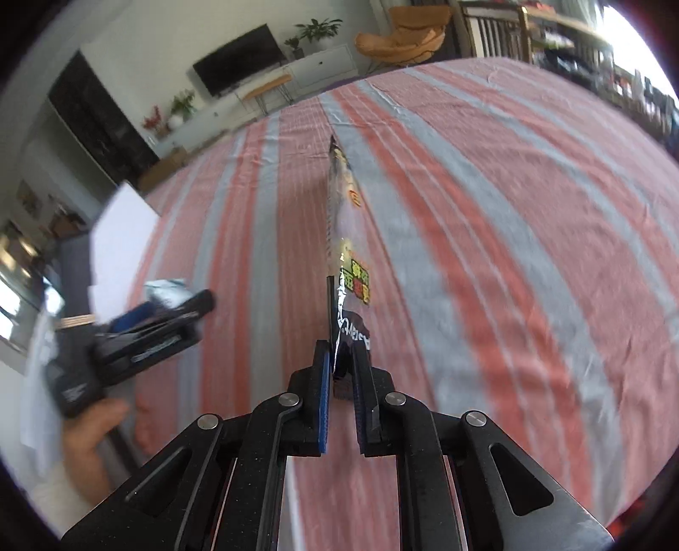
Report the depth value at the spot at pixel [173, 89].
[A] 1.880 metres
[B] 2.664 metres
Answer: A
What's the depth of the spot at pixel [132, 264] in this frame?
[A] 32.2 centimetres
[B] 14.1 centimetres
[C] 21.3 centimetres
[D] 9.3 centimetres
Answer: A
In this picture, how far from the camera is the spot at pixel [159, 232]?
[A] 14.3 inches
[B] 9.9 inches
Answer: A
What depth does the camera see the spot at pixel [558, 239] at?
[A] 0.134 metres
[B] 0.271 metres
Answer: A
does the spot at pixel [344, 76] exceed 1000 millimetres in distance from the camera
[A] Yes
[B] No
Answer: A
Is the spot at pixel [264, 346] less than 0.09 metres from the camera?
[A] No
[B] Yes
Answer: A
